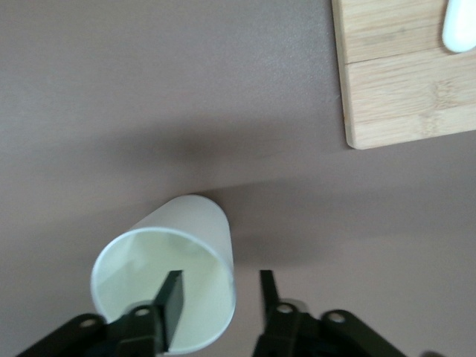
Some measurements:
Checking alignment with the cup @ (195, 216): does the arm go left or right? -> left
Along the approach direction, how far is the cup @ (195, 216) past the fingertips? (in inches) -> 0.4
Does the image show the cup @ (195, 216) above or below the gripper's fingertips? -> above
